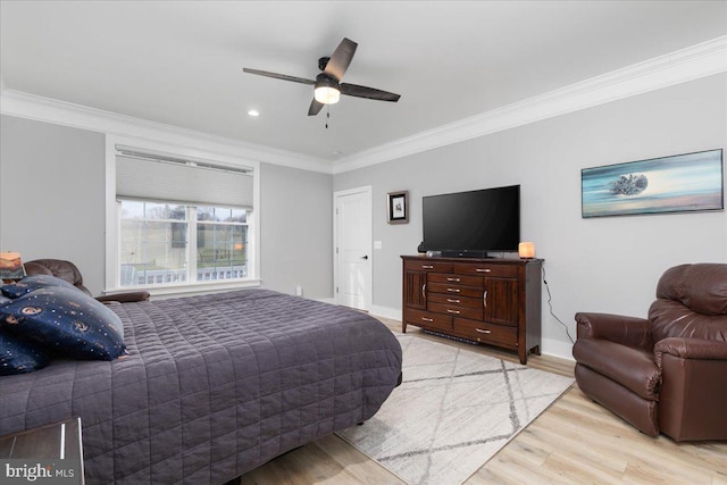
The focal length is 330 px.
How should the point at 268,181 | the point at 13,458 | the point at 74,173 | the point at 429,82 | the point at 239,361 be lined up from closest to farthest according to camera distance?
the point at 13,458
the point at 239,361
the point at 429,82
the point at 74,173
the point at 268,181

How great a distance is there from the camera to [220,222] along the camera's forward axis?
15.6 ft

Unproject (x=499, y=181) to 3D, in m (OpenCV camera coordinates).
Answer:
(1.58, -0.72, 3.81)

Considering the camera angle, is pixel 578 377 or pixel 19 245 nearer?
pixel 578 377

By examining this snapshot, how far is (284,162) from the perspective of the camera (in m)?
5.34

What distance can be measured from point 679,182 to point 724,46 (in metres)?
1.02

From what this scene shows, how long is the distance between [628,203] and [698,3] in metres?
1.45

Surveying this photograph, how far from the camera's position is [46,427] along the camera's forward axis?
0.87 meters

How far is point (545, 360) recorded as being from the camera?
3248mm

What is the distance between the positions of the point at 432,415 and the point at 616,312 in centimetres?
205

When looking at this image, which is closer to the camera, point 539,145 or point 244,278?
point 539,145

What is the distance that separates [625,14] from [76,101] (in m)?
4.95

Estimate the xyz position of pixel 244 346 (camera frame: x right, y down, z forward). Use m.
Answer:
(-0.54, 0.48, 1.49)

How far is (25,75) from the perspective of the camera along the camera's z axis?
9.59 ft

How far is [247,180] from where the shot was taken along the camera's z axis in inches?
196

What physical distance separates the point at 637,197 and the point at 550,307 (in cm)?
128

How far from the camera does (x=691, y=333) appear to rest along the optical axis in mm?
2186

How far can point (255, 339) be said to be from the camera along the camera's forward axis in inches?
62.3

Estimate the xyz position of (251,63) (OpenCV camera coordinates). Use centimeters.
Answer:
(-95, -152, 276)

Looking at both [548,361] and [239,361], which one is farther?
[548,361]

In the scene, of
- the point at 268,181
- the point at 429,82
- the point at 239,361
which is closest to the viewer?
the point at 239,361

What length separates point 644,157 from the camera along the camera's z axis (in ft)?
9.32

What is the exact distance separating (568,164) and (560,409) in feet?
7.53
